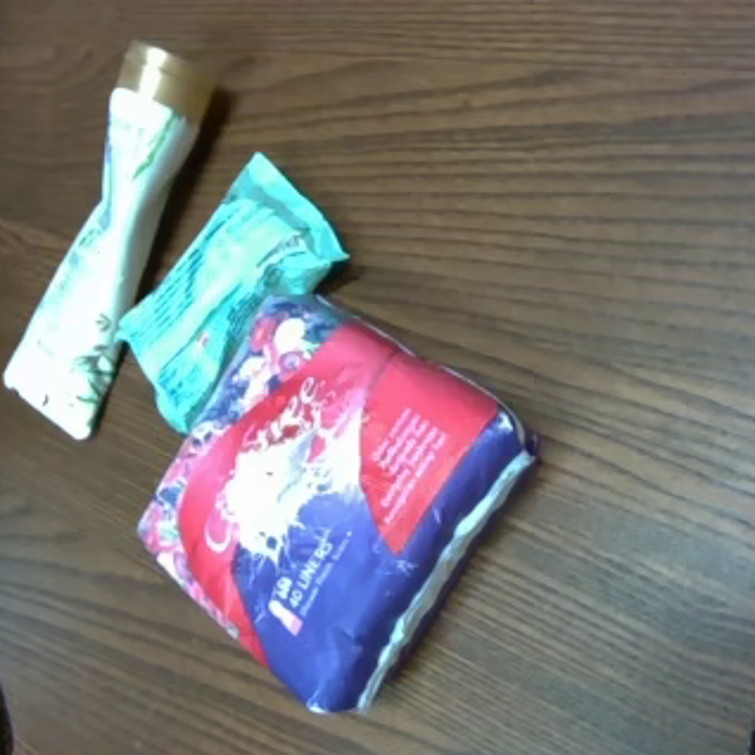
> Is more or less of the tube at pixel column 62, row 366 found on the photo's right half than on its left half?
less
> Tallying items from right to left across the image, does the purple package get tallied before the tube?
yes
